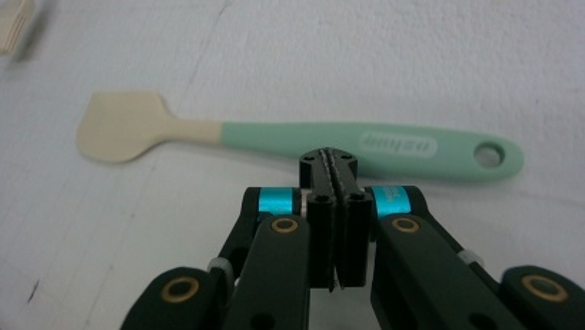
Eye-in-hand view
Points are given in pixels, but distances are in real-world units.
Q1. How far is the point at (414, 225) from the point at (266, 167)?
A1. 65 millimeters

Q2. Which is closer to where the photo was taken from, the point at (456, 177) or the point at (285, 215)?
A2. The point at (285, 215)

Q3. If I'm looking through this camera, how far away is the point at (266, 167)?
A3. 121 millimeters

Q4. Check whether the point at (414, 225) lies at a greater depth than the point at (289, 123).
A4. Nope

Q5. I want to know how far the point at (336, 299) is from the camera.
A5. 90 millimeters

